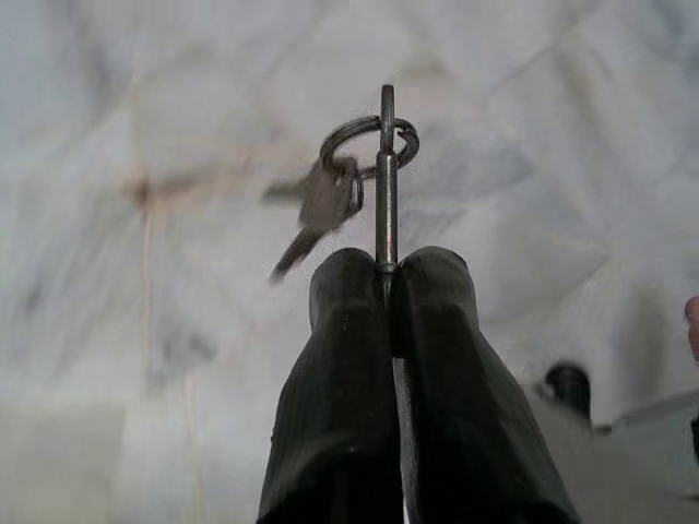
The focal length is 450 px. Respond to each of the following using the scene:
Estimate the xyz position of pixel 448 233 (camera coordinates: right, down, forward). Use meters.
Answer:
(0.148, -0.043, 0.692)

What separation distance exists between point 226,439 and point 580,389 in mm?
535

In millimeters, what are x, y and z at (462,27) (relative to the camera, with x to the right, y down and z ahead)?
(191, -407, 772)

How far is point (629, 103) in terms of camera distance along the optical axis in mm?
792

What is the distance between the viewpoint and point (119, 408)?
632 millimetres

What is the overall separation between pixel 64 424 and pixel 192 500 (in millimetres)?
211

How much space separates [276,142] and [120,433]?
0.485 metres

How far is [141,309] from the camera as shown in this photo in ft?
2.134

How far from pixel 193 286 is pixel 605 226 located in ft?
2.199

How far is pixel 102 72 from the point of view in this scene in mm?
728

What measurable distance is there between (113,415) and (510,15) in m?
0.915

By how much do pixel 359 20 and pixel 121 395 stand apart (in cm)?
70.8

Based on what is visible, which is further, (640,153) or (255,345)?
(640,153)

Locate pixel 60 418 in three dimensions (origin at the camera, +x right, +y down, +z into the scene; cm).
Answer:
(-41.4, 22.4, 62.6)

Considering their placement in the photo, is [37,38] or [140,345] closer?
[140,345]

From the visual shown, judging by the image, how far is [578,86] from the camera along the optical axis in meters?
0.783

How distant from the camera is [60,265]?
655 millimetres

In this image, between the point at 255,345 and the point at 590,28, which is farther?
the point at 590,28

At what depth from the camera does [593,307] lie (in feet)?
2.330

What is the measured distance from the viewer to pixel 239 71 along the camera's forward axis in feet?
2.376

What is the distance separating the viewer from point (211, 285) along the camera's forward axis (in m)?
0.660
